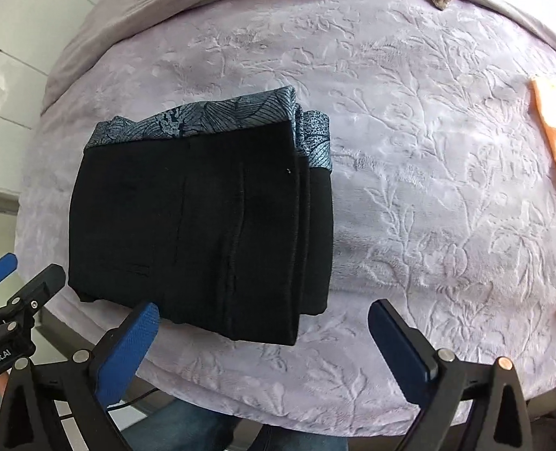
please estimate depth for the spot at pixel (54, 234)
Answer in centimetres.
31.1 cm

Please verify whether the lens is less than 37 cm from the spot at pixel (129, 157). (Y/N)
Y

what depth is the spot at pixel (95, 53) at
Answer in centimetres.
33.9 cm

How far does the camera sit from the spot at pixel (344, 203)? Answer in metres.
0.205 m

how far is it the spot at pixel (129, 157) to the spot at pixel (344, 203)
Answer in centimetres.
19.9 cm

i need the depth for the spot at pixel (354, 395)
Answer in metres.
0.172 m

